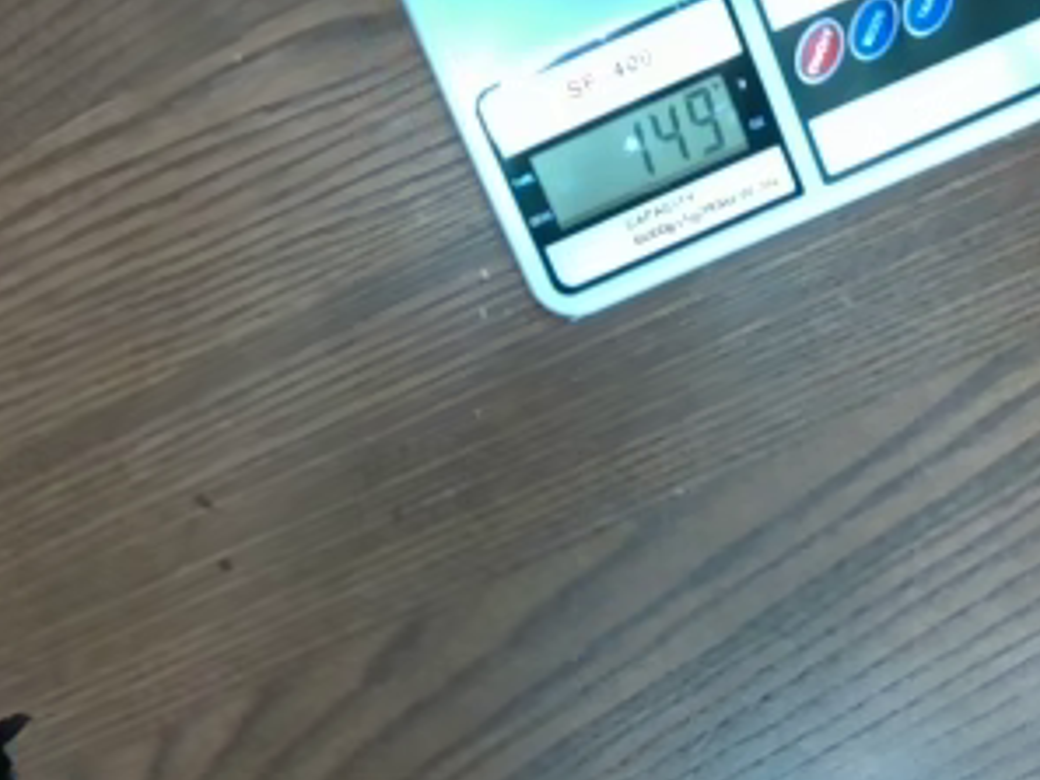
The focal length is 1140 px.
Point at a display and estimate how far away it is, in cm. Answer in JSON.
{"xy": [667, 138], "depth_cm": 28.9}
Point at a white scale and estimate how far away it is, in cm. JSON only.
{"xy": [737, 40], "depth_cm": 28.2}
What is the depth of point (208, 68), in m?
0.306
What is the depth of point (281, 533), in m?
0.322
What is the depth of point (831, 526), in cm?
31.6
